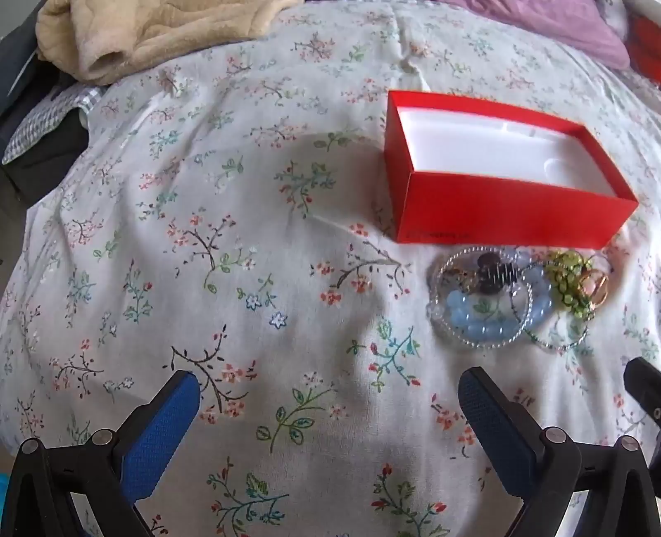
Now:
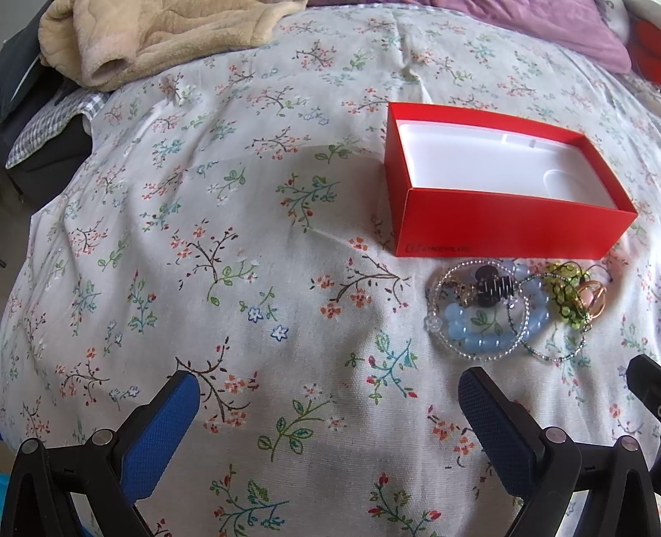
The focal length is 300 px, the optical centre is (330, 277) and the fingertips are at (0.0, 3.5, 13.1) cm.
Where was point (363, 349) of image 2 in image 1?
[364, 336]
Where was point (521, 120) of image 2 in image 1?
[521, 110]
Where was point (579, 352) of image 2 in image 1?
[582, 341]
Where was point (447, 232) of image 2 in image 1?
[448, 217]
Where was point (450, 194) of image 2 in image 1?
[452, 178]
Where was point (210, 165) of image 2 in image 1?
[207, 155]
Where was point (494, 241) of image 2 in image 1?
[496, 228]
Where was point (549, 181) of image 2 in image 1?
[549, 170]
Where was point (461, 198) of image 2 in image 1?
[463, 182]
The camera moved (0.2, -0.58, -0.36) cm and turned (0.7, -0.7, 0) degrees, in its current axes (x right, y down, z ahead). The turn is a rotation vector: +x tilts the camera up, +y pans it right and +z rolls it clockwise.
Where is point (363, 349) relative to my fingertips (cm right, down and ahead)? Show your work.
In image 1: (364, 336)
Lens distortion: small
Corrected for the turn = (364, 336) rotated by (-0.7, 0.7, 0) degrees = (368, 340)
Disparity in y = 340 - 349 = -9 px, too small to triangulate
Depth by eye ≈ 15.6 cm
Right of the camera ≈ 1.7 cm
Down from the camera ≈ 3.9 cm
From the fingertips = (right, down, depth) - fingertips = (1.7, 3.9, 15.6) - (0.0, 3.5, 13.1) = (1.7, 0.4, 2.5) cm
Would closing now pinch that exact spot? no
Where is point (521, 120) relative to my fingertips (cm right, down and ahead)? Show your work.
In image 1: (521, 110)
Lens distortion: too large to triangulate
Depth by eye ≈ 17.3 cm
Right of the camera ≈ 14.7 cm
Down from the camera ≈ -12.0 cm
From the fingertips = (right, down, depth) - fingertips = (14.7, -12.0, 17.3) - (0.0, 3.5, 13.1) = (14.7, -15.5, 4.2) cm
Would closing now pinch that exact spot? no
